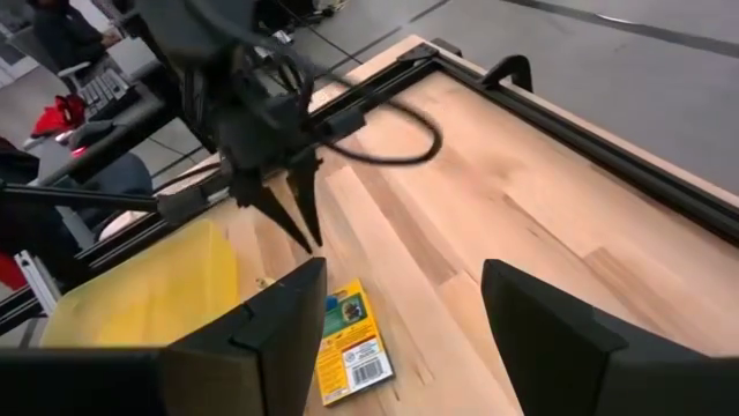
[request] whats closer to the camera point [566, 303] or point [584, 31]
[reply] Point [566, 303]
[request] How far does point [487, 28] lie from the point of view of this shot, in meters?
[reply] 2.451 m
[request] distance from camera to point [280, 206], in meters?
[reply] 0.321 m
